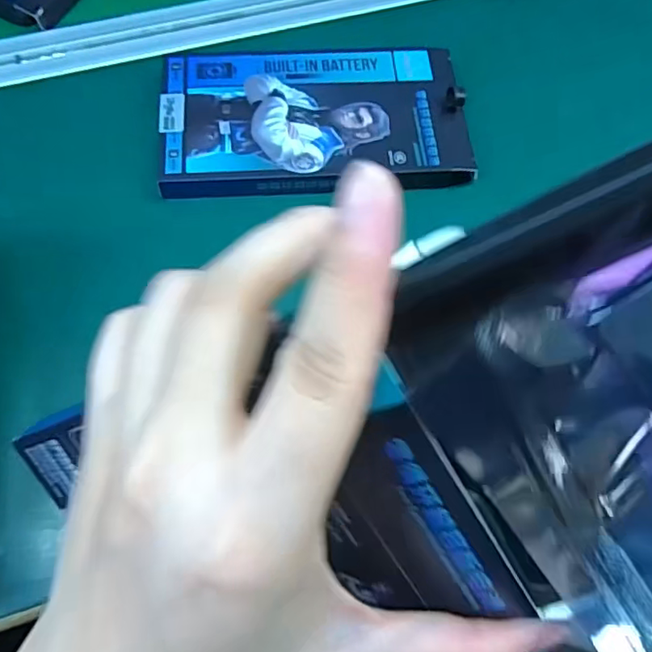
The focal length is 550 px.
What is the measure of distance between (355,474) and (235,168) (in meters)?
0.212

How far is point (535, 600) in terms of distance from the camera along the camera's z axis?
0.145 metres

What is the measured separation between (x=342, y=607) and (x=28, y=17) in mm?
391

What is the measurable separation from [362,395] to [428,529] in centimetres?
5.0

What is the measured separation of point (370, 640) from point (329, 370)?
74mm

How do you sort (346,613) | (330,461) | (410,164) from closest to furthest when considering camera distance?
(330,461) < (346,613) < (410,164)

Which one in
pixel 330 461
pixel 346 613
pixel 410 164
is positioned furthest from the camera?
pixel 410 164

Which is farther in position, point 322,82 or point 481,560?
point 322,82

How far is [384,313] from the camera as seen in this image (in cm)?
11.2

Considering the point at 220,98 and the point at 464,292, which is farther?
the point at 220,98

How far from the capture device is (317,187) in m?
0.312

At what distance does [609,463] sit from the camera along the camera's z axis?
0.141 meters

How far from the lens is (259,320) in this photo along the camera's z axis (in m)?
0.121

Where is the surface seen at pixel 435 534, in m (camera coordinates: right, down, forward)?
(0.027, 0.052, 0.143)

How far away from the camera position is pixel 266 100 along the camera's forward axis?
12.56 inches

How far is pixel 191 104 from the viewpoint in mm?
314

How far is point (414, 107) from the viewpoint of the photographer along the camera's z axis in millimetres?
327

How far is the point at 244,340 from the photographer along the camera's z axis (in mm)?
120

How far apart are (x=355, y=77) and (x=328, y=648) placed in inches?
11.90

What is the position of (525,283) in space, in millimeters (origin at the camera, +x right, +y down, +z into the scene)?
(43, -9, 121)

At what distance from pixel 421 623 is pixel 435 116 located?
0.272 m

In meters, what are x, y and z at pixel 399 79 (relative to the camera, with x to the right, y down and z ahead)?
(0.045, -0.152, 0.334)

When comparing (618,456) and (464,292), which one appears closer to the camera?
(464,292)
